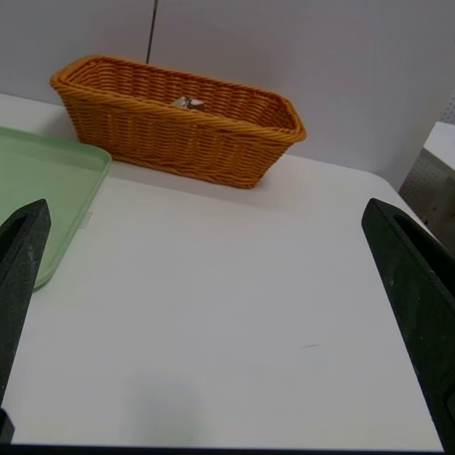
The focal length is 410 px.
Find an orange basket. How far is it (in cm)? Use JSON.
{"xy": [218, 144], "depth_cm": 45.7}
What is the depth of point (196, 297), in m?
0.32
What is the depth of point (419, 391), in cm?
28.1
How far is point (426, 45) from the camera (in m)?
0.55
